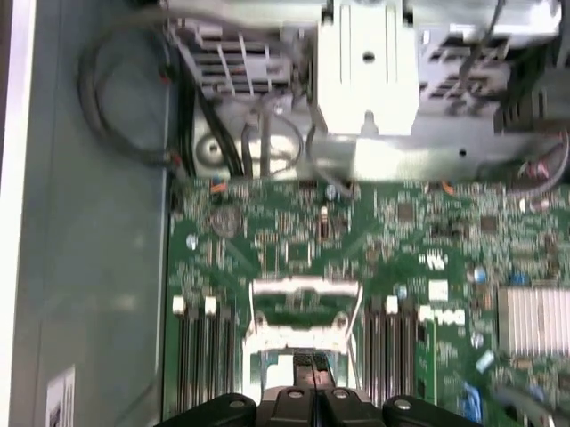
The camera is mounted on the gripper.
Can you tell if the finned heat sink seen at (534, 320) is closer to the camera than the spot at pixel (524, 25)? No
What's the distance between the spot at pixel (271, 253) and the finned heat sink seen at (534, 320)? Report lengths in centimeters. Close to 18.0 cm.
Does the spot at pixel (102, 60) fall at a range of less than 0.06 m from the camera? No
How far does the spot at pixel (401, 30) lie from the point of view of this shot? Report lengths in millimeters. 168 mm or so.
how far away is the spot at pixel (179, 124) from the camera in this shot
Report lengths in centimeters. It's 25.4 cm away.
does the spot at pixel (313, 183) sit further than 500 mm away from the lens No
